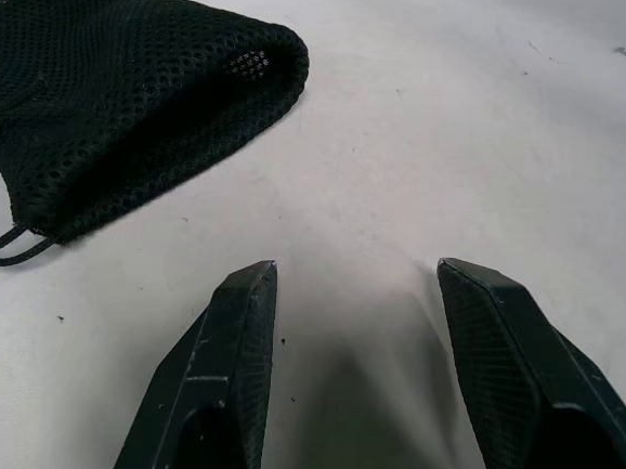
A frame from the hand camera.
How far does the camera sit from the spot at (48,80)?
about 148 millimeters
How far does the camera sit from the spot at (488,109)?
about 150 millimeters
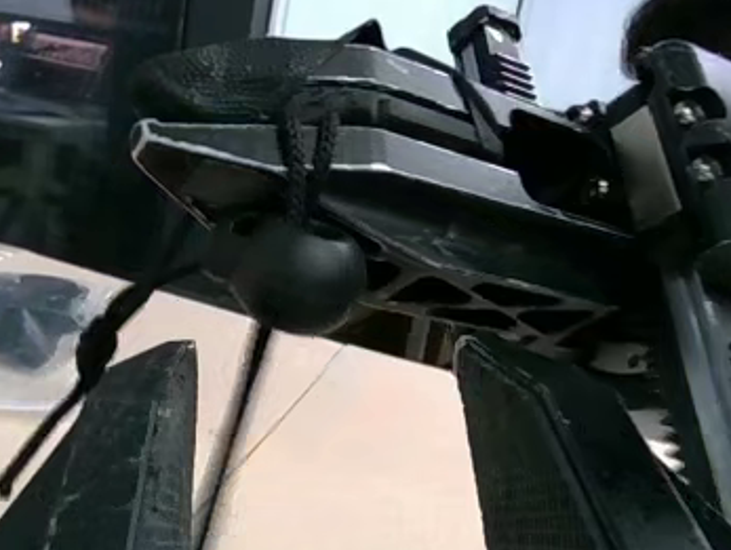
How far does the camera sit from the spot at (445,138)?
about 118 millimeters
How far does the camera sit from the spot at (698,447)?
about 104 millimeters
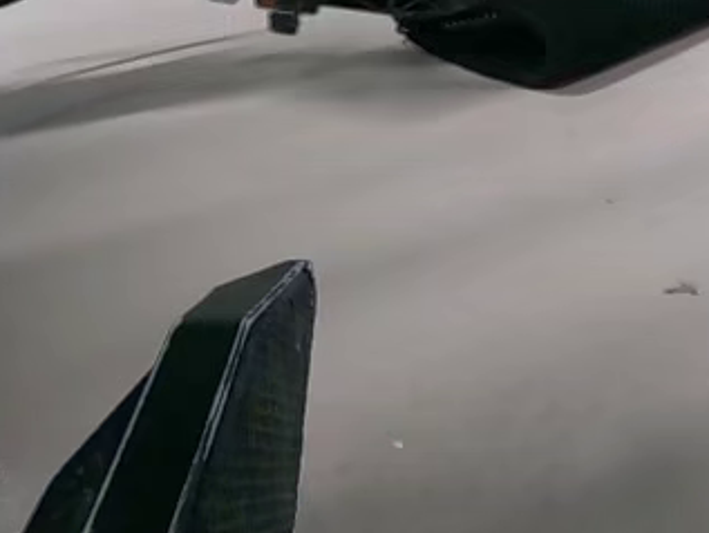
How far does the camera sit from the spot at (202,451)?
about 67 millimeters
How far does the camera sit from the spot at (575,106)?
about 331 millimeters
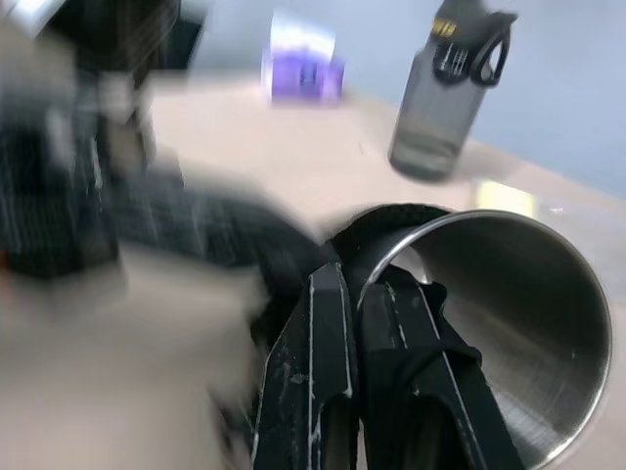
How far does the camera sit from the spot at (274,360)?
about 64 millimeters
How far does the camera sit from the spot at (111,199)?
about 98 millimeters
